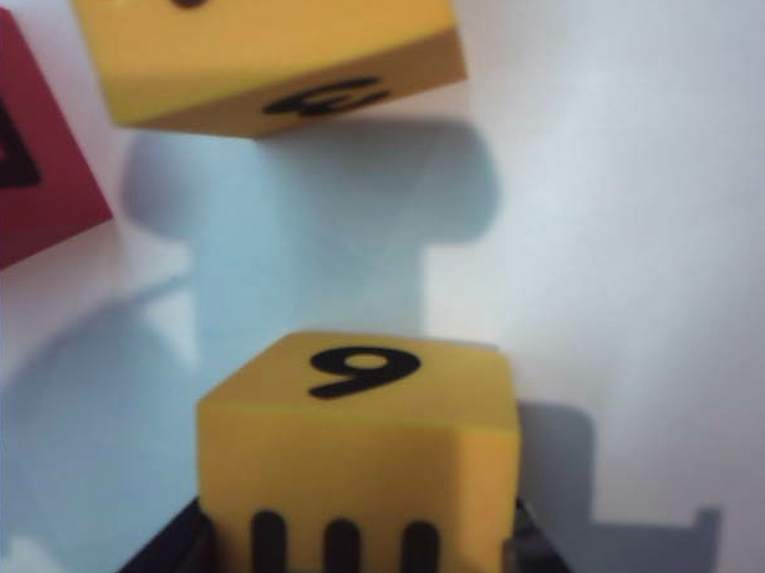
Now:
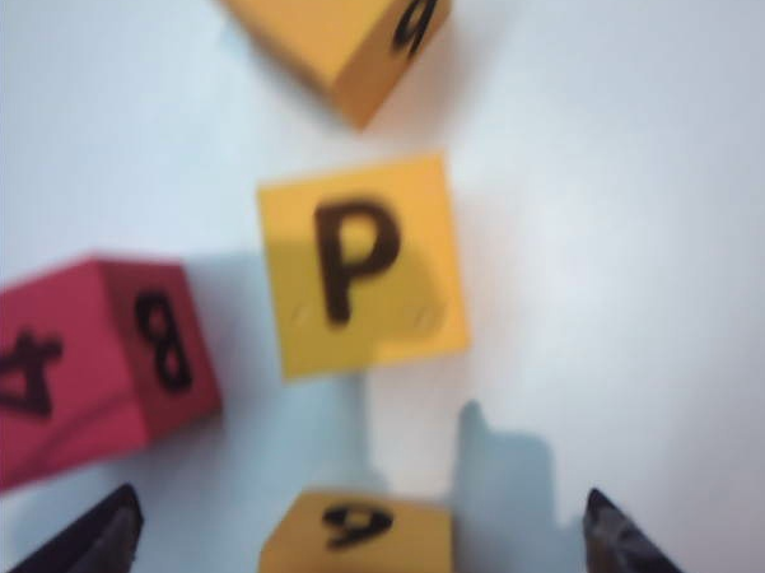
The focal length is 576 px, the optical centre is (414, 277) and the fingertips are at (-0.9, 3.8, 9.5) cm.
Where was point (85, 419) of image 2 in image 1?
out of view
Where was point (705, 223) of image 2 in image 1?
out of view
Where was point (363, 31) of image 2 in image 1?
out of view
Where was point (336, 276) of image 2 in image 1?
out of view
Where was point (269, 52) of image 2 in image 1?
out of view
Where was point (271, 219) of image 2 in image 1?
out of view
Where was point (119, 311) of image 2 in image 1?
out of view
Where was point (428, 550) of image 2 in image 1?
[477, 396]
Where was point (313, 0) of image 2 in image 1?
out of view
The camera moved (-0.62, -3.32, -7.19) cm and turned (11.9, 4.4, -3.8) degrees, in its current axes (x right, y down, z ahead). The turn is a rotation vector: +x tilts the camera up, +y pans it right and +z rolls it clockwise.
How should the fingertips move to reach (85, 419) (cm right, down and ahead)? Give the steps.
Same point in image 1: out of view, so can't triangulate
Estimated depth ~ 15.3 cm
Right of the camera ~ -8.6 cm
Down from the camera ~ 3.7 cm
From the fingertips = (right, down, depth) - fingertips = (-8.6, 3.7, 15.3) - (-0.9, 3.8, 9.5) = (-7.7, -0.1, 5.8) cm
Between the fingers? no
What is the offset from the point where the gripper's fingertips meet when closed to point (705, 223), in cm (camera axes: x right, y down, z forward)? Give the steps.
Same point in image 1: out of view, so can't triangulate
Estimated depth ~ 19.2 cm
Right of the camera = (x - centre x) * depth / focal length = (705 - 414) * 19.2 / 576 = 9.7 cm
Down from the camera = (y - centre y) * depth / focal length = (223 - 277) * 19.2 / 576 = -1.8 cm
From the fingertips = (right, down, depth) - fingertips = (9.7, -1.8, 19.2) - (-0.9, 3.8, 9.5) = (10.6, -5.6, 9.7) cm
Between the fingers? no
